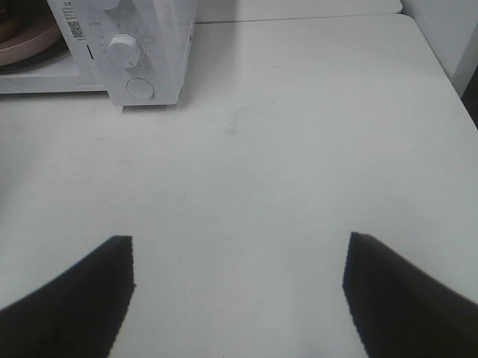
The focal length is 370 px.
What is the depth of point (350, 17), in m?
0.677
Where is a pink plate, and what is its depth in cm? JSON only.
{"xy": [30, 38], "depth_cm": 56.8}
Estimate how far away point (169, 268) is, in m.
0.378
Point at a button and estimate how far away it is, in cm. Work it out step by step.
Location: (139, 89)
Opposite edges: (126, 89), (153, 89)
Apparent size = 153 - 126 = 27 px
Real size ~ 3.6 cm
Distance = focal length * real size / apparent size = 370 * 3.6 / 27 = 49.3 cm
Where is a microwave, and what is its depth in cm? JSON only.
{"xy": [160, 44], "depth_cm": 44.9}
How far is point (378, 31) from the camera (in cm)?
64.1
